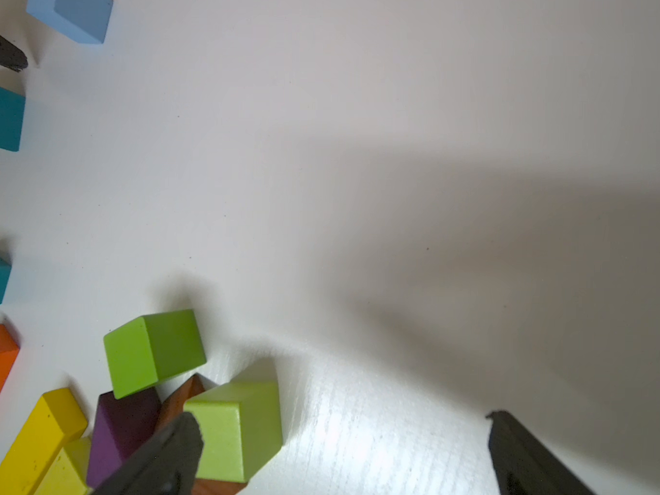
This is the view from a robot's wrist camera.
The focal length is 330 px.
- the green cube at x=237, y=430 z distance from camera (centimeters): 13.1
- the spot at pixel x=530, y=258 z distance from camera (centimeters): 12.7
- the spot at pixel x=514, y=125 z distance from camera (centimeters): 13.3
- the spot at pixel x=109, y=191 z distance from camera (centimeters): 20.7
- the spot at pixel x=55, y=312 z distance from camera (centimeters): 21.7
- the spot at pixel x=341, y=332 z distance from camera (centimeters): 15.0
